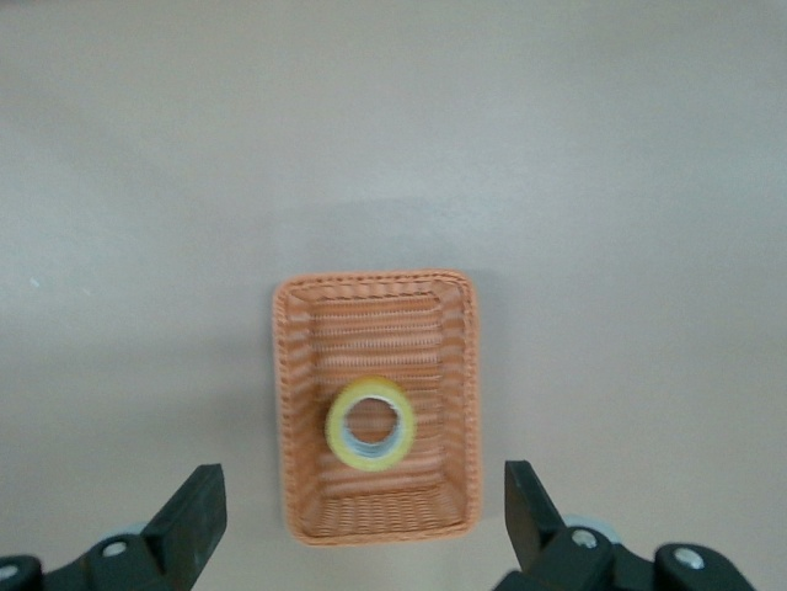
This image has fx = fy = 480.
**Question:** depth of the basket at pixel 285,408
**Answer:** 59 cm

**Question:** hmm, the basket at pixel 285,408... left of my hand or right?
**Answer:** left

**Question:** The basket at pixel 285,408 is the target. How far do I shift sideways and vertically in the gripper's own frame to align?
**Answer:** left by 12 cm, then down by 12 cm

